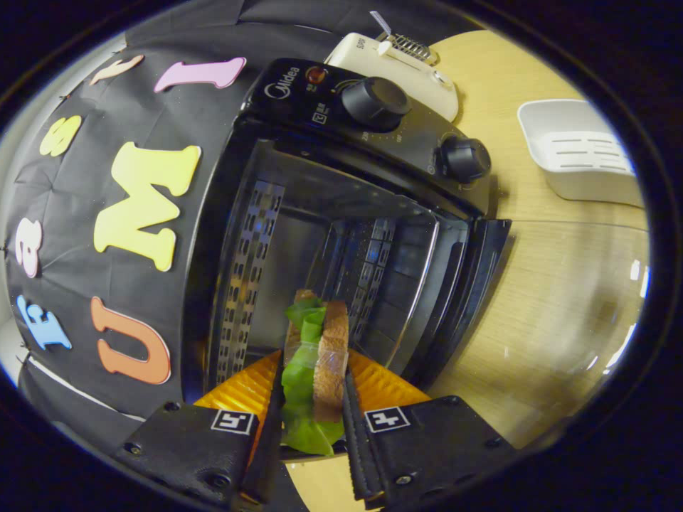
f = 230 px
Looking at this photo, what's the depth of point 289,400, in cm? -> approximately 8.9 centimeters
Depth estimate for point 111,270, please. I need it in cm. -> approximately 37.5 centimeters
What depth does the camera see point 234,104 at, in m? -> approximately 0.412 meters
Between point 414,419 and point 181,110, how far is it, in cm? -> approximately 73.4 centimeters
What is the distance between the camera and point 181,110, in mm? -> approximately 368 millimeters
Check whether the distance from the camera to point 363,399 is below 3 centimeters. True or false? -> false
